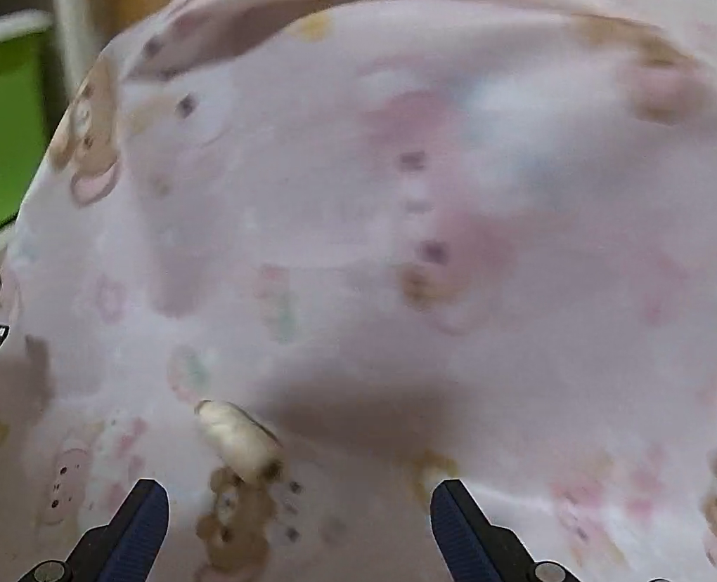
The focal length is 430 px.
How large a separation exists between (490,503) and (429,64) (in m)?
0.181

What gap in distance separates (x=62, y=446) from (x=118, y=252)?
116 millimetres

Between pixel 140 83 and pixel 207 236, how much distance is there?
0.248 feet

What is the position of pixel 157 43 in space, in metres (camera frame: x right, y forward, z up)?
(-0.070, 0.133, 0.099)

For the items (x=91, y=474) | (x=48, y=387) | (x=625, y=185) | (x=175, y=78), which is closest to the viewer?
(x=625, y=185)

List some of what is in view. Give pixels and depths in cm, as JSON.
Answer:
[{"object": "wrapper", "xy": [240, 441], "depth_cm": 18.4}]

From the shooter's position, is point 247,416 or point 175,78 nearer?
point 175,78

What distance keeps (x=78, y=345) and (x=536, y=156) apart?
0.244 m

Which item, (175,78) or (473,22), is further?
(175,78)

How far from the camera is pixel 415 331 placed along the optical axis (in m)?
0.153

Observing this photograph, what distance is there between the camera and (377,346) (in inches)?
6.42

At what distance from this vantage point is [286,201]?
0.159 metres

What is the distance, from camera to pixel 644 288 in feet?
0.387

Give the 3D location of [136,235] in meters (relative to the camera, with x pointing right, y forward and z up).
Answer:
(-0.111, 0.199, 0.032)

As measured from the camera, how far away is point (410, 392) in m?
0.170

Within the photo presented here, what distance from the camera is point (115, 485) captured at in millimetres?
174

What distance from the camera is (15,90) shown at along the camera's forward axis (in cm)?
37.0

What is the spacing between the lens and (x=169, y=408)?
214 mm
